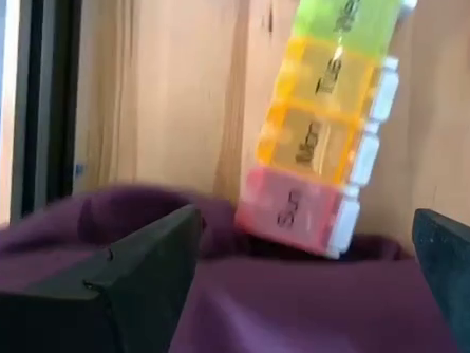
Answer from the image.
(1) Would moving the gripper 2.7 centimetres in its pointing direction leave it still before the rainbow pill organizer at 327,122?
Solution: Yes.
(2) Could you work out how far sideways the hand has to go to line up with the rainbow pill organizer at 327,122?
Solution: 1.0 centimetres right.
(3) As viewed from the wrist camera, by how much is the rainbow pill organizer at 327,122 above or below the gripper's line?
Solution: 2.1 centimetres up.
